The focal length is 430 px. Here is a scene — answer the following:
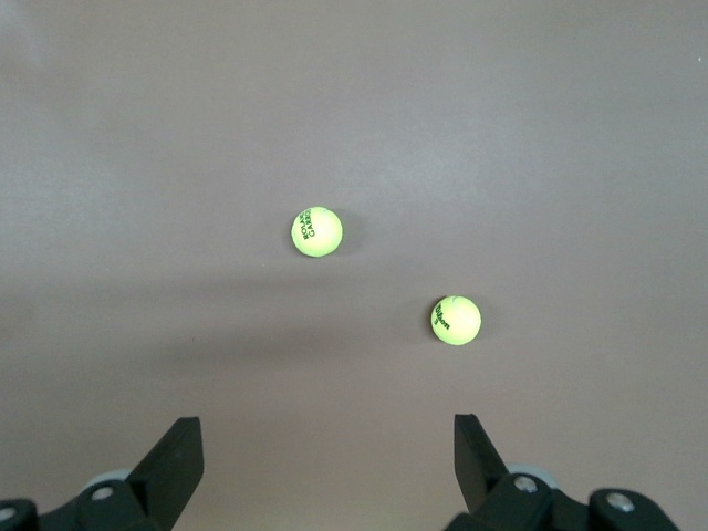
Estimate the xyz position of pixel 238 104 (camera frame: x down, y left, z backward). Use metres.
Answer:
(-0.228, 0.165, -0.597)

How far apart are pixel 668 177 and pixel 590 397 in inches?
13.58

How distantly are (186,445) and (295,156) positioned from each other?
518 millimetres

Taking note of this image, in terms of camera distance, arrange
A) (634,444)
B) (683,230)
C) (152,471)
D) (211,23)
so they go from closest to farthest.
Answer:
1. (152,471)
2. (211,23)
3. (683,230)
4. (634,444)

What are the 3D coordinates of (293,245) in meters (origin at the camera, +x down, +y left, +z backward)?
(-0.032, 0.091, -0.622)

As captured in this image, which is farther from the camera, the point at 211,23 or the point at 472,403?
the point at 472,403

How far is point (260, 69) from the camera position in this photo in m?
0.591

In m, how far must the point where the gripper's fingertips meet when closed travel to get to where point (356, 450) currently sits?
0.546

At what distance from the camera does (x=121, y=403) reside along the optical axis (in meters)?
0.650

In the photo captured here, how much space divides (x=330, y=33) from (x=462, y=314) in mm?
425

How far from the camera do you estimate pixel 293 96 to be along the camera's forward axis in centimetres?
59.6

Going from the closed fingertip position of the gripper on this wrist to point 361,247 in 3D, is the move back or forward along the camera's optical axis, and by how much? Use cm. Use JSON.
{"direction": "forward", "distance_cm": 45.9}

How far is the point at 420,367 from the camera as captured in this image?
64.6 cm

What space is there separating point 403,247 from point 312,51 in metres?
0.301

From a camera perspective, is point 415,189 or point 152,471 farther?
point 415,189

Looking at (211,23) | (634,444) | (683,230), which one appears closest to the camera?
(211,23)

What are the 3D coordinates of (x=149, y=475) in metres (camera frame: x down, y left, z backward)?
(0.056, 0.055, -0.113)

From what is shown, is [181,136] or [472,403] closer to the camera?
[181,136]

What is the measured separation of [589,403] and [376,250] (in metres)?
0.405

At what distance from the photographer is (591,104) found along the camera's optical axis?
0.599 m

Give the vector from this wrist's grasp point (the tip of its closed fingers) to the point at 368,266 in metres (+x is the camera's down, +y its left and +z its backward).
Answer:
(-0.062, -0.029, -0.463)

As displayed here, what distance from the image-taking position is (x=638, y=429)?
66.0cm

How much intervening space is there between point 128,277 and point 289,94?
352mm

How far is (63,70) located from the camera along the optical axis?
0.590 meters

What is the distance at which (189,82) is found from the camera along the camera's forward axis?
0.593 meters

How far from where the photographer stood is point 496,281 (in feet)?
2.068

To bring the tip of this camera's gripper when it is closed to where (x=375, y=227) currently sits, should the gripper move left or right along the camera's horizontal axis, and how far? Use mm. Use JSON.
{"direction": "right", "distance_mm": 38}
